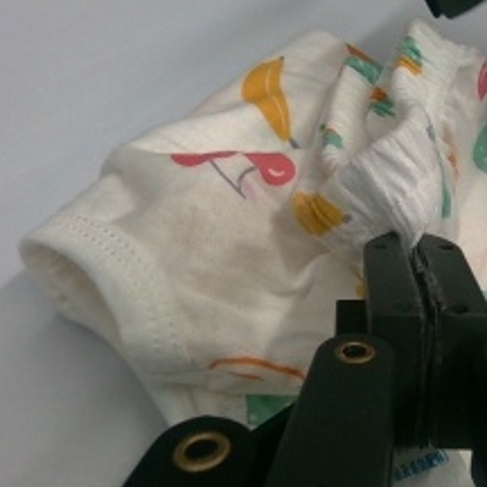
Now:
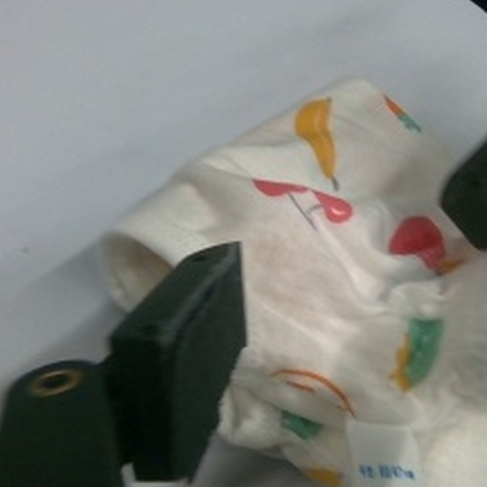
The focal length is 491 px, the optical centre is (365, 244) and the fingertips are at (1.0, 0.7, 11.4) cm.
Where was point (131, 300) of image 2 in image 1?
[77, 310]
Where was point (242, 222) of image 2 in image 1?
[156, 200]
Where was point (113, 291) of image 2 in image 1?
[60, 305]
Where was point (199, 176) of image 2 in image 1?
[119, 162]
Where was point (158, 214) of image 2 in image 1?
[71, 212]
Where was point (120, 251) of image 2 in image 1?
[47, 260]
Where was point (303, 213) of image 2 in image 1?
[228, 179]
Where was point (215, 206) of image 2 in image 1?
[134, 190]
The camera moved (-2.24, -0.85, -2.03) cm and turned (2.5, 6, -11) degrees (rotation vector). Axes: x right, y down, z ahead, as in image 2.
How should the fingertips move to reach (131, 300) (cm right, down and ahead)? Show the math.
Same point in image 1: (77, 310)
Lens distortion: small
Corrected for the turn = (77, 310) rotated by (-2.5, -6, 11) degrees = (-9, 272)
Parallax in x = -9 − 131 = -140 px
Pixels from centre = -9 − 365 = -374 px
Depth = (focal length × move right − pixels from centre × move ahead) / parallax = (491 × (-2.24) − (-374) × (-2.03)) / (-140) = (-1099.84 − 759.22) / (-140) = -1859.06 / (-140) = 13.3 cm
Right of the camera = (x − centre x) × depth / focal length = (131 − 365) × 13.3 / 491 = -6.3 cm
Down from the camera = (y − centre y) × depth / focal length = (300 − 244) × 13.3 / 491 = 1.5 cm
From the fingertips = (right, down, depth) − fingertips = (-6.3, 1.5, 13.3) − (1.0, 0.7, 11.4) = (-7.3, 0.8, 1.9) cm
Would the fingertips close on that exact spot? no
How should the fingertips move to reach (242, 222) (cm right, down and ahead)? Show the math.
Same point in image 1: (156, 200)
Lens distortion: small
Corrected for the turn = (156, 200) rotated by (-2.5, -6, 11) degrees = (105, 174)
Parallax in x = 105 − 242 = -137 px
Pixels from centre = 105 − 365 = -260 px
Depth = (focal length × move right − pixels from centre × move ahead) / parallax = (491 × (-2.24) − (-260) × (-2.03)) / (-137) = (-1099.84 − 527.8) / (-137) = -1627.64 / (-137) = 11.9 cm
Right of the camera = (x − centre x) × depth / focal length = (242 − 365) × 11.9 / 491 = -3.0 cm
Down from the camera = (y − centre y) × depth / focal length = (222 − 244) × 11.9 / 491 = -0.5 cm
From the fingertips = (right, down, depth) − fingertips = (-3.0, -0.5, 11.9) − (1.0, 0.7, 11.4) = (-4.0, -1.2, 0.5) cm
Would the fingertips close on that exact spot? maybe
